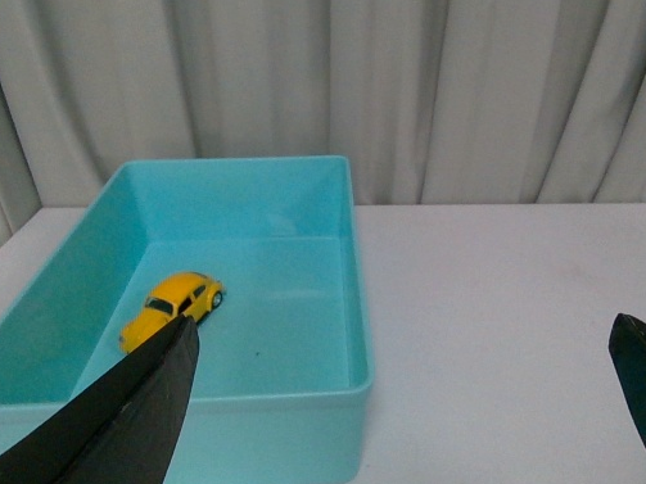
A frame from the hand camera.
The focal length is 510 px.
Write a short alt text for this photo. Toy car in an open bin
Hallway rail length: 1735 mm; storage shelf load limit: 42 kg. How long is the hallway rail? The hallway rail is 1735 mm long.
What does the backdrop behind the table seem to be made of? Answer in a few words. Draped fabric, like a curtain
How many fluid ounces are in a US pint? There are 16 US fluid ounces in a US pint.
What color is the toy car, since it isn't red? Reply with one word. Yellow
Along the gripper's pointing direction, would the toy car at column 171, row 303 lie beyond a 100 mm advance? Yes.
